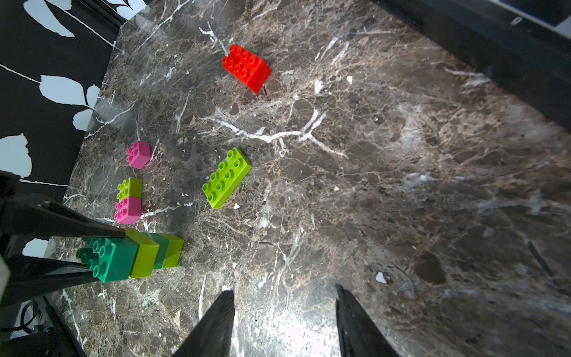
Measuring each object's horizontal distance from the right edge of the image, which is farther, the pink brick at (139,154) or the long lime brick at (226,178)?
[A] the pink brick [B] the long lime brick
[A]
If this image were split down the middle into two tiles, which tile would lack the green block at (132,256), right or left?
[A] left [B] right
[B]
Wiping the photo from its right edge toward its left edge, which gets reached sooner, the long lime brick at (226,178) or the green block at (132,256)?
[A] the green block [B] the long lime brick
[B]
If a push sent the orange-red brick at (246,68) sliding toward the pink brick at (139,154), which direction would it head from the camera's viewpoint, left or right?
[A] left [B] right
[A]
